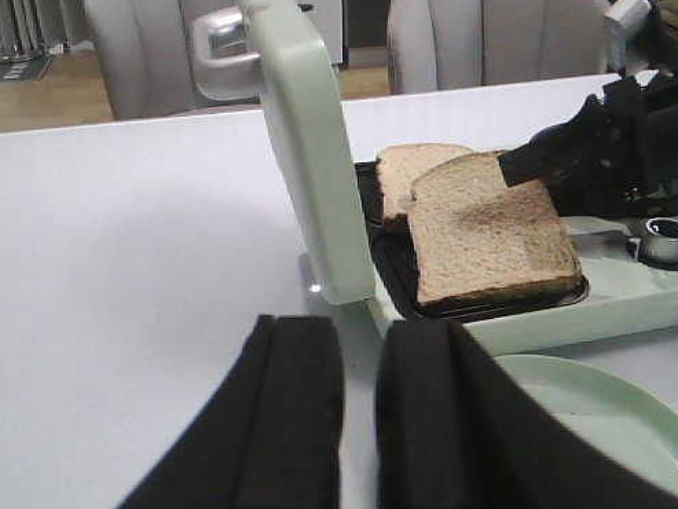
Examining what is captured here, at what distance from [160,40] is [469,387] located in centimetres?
169.6

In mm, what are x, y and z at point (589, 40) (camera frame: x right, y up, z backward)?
(514, 439, -1348)

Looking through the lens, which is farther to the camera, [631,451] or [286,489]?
[631,451]

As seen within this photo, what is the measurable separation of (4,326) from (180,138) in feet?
1.218

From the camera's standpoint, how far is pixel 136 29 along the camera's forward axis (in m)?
1.581

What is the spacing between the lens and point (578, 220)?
52.5 cm

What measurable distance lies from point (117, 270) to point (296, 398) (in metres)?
0.544

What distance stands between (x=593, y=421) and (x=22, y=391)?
37.8 cm

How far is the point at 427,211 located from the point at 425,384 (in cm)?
40.7

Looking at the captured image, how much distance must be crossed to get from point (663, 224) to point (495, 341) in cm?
15.8

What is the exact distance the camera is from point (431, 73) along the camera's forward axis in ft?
4.536

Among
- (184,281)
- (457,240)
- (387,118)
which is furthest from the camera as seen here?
(387,118)

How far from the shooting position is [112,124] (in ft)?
2.923

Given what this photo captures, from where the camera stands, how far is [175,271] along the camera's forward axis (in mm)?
596

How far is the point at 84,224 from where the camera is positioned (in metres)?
0.670

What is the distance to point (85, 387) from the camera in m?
0.479

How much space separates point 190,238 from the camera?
0.642 m

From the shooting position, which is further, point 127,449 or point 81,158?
point 81,158

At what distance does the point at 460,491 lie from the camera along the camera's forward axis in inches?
3.22

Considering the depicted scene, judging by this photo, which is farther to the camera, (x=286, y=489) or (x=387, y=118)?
(x=387, y=118)

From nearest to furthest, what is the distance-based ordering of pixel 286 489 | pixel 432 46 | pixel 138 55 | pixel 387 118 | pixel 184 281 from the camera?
pixel 286 489 < pixel 184 281 < pixel 387 118 < pixel 432 46 < pixel 138 55

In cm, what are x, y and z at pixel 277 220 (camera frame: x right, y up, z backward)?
(-6.1, 3.3, -66.5)

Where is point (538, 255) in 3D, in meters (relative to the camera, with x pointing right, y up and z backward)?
(0.137, 0.000, -0.460)
